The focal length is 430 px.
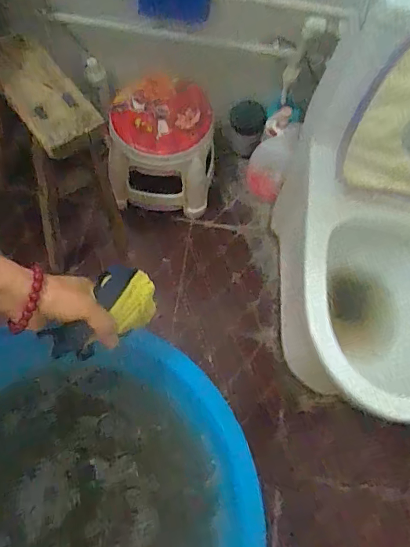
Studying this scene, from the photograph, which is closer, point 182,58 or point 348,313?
point 348,313

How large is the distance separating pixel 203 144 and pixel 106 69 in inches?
16.58

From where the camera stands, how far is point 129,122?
1.074 meters

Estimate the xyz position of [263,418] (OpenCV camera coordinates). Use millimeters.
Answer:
(140, 365, 1184)

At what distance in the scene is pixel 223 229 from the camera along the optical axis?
128.4cm

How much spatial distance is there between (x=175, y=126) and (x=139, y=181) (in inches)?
7.16

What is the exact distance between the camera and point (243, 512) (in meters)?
0.551

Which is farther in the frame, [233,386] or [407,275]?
[233,386]

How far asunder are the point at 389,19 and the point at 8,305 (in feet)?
2.398

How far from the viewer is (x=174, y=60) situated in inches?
46.35

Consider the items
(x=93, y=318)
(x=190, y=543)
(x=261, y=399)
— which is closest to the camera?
(x=93, y=318)

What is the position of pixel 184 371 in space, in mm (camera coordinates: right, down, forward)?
(-31, 120, 566)

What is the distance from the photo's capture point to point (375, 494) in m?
1.074

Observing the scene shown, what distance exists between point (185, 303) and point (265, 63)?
69.8 cm

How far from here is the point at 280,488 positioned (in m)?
1.124

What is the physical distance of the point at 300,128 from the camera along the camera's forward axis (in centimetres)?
110.8

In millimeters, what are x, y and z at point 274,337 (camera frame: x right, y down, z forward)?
(177, 162, 1216)

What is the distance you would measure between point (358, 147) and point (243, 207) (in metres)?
0.540

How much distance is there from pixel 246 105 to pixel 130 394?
98.5 centimetres

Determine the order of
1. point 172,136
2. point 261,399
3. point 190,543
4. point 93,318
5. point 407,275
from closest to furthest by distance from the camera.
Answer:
1. point 93,318
2. point 190,543
3. point 407,275
4. point 172,136
5. point 261,399

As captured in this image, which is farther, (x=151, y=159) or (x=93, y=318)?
(x=151, y=159)

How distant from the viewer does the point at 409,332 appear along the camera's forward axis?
989 millimetres

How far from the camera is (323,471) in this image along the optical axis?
1115 mm
